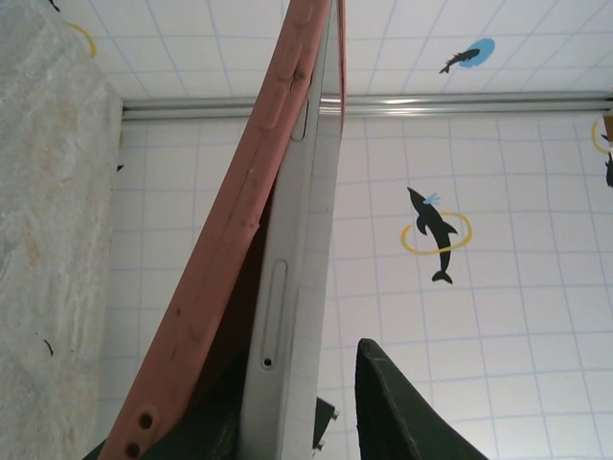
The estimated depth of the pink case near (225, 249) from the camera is 70 mm.
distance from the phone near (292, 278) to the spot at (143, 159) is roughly 713 mm
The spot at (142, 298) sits 642 mm from the camera.
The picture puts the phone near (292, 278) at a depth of 72 mm.
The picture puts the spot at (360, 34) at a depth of 566 mm.
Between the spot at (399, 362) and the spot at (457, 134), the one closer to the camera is the spot at (399, 362).
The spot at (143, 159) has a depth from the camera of 702 mm.
